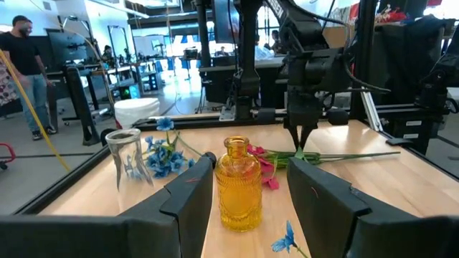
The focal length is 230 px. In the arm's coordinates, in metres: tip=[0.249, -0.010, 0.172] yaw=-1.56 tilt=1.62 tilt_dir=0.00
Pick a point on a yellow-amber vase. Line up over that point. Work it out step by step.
Yellow-amber vase: pixel (238, 169)
Where the gripper would land: below the picture
Offset right in the picture ~ -0.008 m
Offset up in the picture ~ 0.180 m
Picture right, in the arm's axes = (cos(yaw), sin(yaw)) = (cos(-1.56), sin(-1.56)) = (0.011, -1.000)
Picture up, in the arm's axes = (-sin(yaw), cos(yaw)) = (1.000, 0.011)
Move = offset right * picture right + offset up * picture up = -0.008 * (0.011, -1.000) + 0.180 * (1.000, 0.011) = (0.180, 0.010) m
New position = tip + move = (0.249, -0.010) + (0.180, 0.010) = (0.429, 0.000) m
Length of the move = sqrt(0.180**2 + 0.010**2) = 0.180 m
Lined up already (within 0.02 m)? 0.180 >= 0.02, so no
